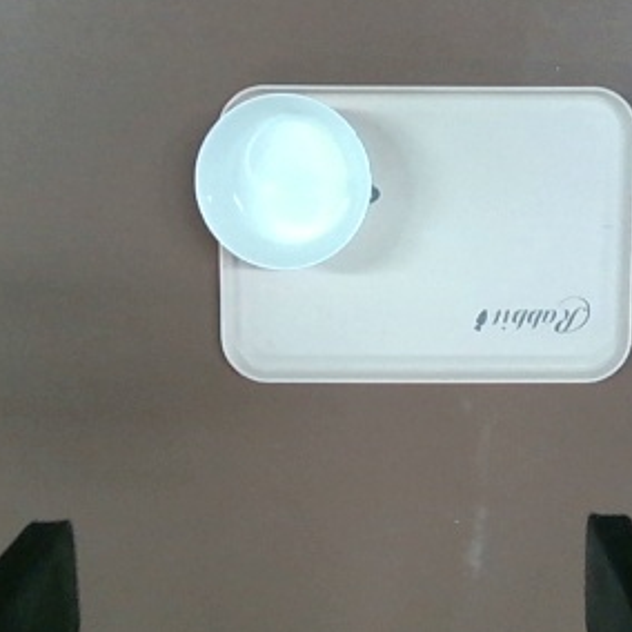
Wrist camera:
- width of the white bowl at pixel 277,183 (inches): 4.7
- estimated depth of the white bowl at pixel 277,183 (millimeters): 614
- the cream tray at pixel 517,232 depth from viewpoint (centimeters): 63.8
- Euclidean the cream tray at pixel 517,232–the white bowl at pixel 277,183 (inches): 7.1
